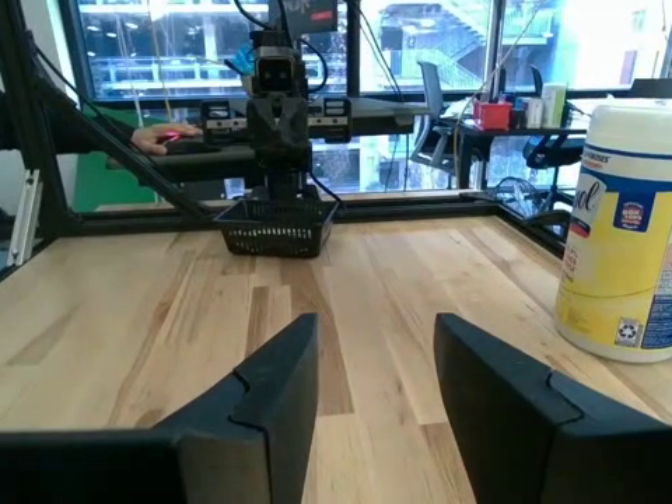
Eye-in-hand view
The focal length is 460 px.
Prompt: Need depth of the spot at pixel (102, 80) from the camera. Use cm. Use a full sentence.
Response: From the lens, the spot at pixel (102, 80) is about 337.8 cm away.

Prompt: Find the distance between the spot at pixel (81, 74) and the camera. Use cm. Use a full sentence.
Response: The spot at pixel (81, 74) lies at roughly 334.1 cm from the camera.

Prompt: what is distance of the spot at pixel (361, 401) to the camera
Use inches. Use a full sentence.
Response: In this image, the depth of the spot at pixel (361, 401) is roughly 13.9 in.

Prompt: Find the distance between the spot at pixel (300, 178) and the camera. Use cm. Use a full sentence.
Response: From the lens, the spot at pixel (300, 178) is about 73.5 cm away.

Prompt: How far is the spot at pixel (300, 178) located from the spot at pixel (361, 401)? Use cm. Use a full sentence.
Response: From the spot at pixel (300, 178) to the spot at pixel (361, 401) it is 45.6 cm.

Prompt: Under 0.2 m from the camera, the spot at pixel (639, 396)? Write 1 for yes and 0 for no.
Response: 0

